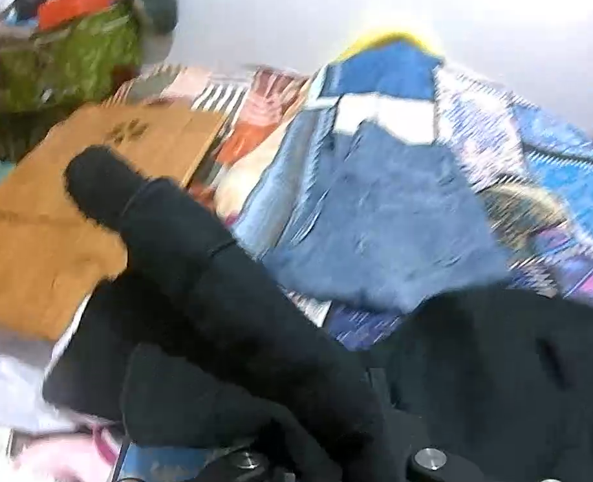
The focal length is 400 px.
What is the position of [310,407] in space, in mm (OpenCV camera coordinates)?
(3, 38, 86)

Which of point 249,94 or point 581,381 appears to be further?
point 249,94

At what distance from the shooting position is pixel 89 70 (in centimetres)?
112.6

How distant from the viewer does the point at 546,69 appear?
127.1cm

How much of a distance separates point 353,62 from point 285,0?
807 millimetres

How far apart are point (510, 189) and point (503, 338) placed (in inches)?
12.39

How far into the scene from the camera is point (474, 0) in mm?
1175

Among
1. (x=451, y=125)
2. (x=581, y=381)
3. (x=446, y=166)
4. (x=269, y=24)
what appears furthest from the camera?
(x=269, y=24)

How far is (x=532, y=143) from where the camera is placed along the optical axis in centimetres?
62.4

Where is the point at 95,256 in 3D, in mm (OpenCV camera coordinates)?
(-237, 13, 424)

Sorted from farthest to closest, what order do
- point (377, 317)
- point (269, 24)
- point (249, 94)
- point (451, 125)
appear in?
point (269, 24)
point (249, 94)
point (451, 125)
point (377, 317)

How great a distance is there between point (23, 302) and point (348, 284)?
14.17 inches

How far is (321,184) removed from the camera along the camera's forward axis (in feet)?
1.656

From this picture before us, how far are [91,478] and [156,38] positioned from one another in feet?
5.293

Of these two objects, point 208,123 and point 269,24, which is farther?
point 269,24

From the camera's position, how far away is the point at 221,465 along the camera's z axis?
75mm

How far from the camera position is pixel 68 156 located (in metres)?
0.574

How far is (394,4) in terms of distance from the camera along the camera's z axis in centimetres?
125.3

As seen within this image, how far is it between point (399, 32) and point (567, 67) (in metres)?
0.714

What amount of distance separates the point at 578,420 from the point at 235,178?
482mm

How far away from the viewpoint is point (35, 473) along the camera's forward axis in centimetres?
26.6

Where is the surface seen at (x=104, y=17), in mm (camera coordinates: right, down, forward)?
(-686, -787, 1110)

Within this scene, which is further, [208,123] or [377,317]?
[208,123]
